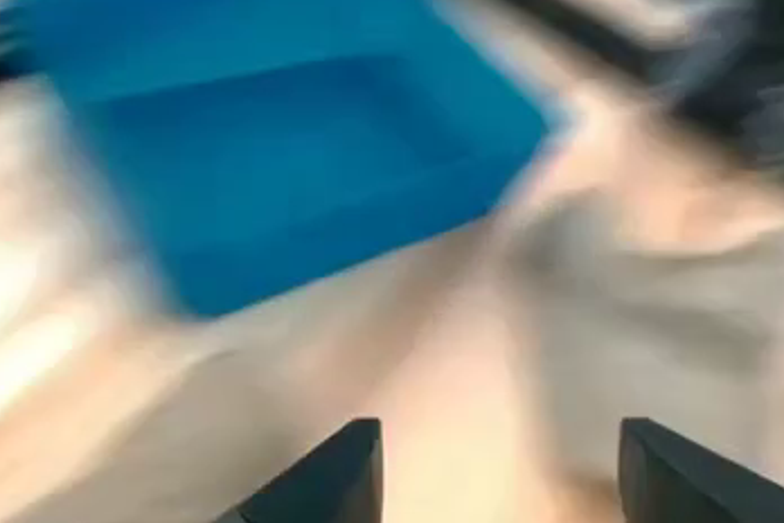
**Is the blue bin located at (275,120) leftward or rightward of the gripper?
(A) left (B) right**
A

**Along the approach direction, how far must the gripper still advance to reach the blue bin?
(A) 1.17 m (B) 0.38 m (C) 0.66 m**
B

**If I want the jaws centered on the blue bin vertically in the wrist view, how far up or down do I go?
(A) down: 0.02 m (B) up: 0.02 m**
B

